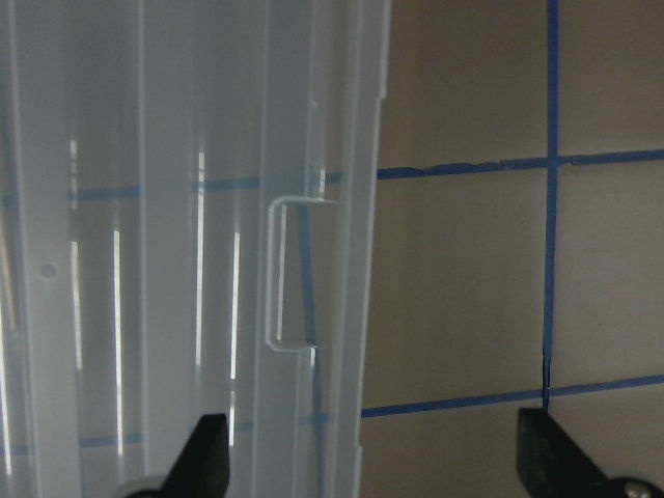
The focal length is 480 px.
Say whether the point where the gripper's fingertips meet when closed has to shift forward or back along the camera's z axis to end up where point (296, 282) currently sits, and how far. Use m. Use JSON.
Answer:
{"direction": "forward", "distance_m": 0.292}

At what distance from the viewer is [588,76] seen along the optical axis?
1.443 feet

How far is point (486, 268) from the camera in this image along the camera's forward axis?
18.33 inches

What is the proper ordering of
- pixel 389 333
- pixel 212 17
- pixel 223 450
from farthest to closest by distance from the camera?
pixel 389 333
pixel 212 17
pixel 223 450

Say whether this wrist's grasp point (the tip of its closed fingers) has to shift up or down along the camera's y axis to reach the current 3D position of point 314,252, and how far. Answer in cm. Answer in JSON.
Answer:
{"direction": "up", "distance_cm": 5.6}

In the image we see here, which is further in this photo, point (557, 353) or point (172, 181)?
point (557, 353)

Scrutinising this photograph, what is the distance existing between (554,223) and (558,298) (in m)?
0.08

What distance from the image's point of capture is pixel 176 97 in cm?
41.0

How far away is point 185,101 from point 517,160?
0.995 ft

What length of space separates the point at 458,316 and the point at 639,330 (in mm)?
196

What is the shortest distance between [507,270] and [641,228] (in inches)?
5.53

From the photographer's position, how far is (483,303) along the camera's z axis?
473 mm

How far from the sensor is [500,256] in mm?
465

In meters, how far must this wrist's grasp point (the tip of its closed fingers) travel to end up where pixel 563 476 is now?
0.06

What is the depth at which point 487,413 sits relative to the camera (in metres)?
0.50

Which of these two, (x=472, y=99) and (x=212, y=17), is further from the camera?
(x=472, y=99)

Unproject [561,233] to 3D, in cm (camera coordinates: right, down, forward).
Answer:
(22.1, -1.6, 46.6)

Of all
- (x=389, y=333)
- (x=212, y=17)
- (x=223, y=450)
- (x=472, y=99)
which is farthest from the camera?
(x=389, y=333)

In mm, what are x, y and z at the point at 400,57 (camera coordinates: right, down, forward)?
(59, -169, 422)

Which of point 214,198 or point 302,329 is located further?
point 302,329

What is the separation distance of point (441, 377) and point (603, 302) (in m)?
0.18

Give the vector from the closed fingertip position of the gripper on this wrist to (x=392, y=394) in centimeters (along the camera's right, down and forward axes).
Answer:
(4.7, 8.7, 32.3)

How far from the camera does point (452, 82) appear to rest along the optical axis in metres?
0.43

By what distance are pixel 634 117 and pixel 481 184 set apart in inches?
6.24

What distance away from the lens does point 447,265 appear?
0.46 meters

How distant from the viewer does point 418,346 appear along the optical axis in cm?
47.6

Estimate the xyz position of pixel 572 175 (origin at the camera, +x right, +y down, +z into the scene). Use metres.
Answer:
(0.226, -0.071, 0.456)
